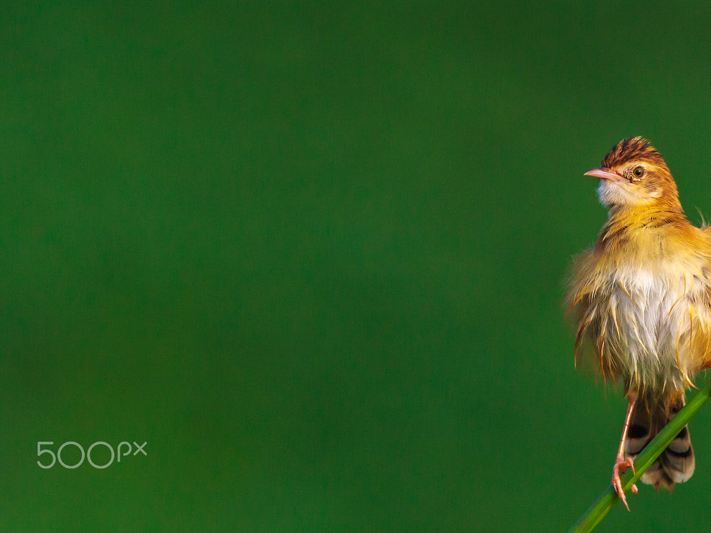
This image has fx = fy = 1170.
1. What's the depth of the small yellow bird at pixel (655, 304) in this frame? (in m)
0.329
